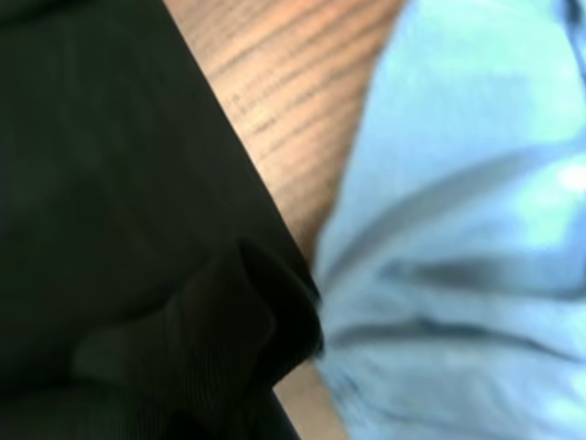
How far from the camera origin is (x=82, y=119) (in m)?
0.20

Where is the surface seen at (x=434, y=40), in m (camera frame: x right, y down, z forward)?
(0.049, -0.063, 0.180)

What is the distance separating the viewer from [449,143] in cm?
18.5

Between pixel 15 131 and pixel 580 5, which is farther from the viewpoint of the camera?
pixel 15 131

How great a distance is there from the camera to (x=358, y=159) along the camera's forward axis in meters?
0.18

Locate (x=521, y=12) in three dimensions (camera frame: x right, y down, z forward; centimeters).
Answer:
(7.7, -7.0, 17.8)

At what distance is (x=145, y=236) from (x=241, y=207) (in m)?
0.04

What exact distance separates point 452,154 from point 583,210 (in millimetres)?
48

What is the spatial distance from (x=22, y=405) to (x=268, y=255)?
0.460 ft

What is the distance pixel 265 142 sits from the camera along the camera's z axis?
19.1 cm

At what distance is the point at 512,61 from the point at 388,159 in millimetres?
52

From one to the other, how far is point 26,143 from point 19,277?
2.35 inches

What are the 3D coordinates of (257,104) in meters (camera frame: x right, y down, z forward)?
(-0.014, -0.044, 0.190)

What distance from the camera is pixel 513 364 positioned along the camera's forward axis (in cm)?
18.6

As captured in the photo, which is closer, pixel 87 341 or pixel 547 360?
pixel 547 360

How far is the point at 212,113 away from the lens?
192mm

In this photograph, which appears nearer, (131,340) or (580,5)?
(580,5)

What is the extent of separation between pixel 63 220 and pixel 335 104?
122 mm

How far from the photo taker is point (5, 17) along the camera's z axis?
187 mm

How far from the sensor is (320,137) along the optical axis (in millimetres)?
190

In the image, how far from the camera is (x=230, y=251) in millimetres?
189
